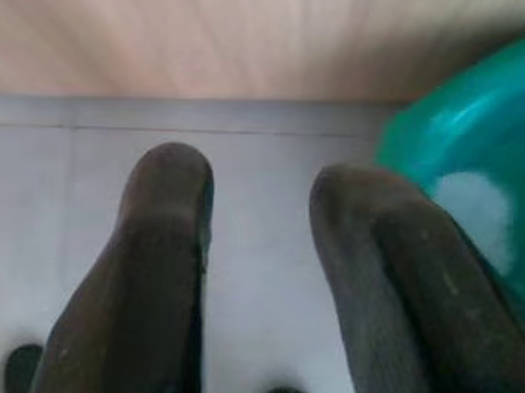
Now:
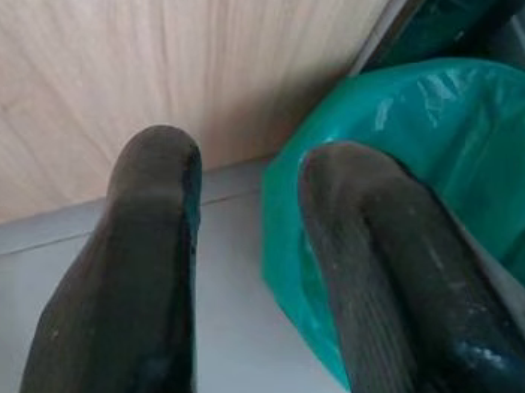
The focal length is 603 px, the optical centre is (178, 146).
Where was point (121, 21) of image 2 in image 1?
out of view
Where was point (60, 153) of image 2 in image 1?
[180, 40]
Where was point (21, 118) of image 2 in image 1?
out of view
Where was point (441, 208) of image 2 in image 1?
on the gripper
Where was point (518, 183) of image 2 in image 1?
out of view
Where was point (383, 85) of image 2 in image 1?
out of view
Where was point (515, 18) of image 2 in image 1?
out of view
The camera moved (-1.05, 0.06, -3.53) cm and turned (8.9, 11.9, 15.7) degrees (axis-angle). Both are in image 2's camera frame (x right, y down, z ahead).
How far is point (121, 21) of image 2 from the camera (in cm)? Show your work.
In image 1: out of view, so can't triangulate
Depth by eye ≈ 33.9 cm
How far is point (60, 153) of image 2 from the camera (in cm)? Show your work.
In image 1: (180, 40)
Lens distortion: small
With the camera's turn undone = (180, 40) rotated by (-8.9, -11.9, -15.7) degrees = (39, 153)
Shift in x = 39 - 60 = -21 px
Pixels from centre = 39 - 178 = -139 px
Depth = (focal length × move right - pixels from centre × move ahead) / shift = (603 × (-1.05) - (-139) × (-3.53)) / (-21) = (-633.15 - 490.67) / (-21) = -1123.82 / (-21) = 53.5 cm
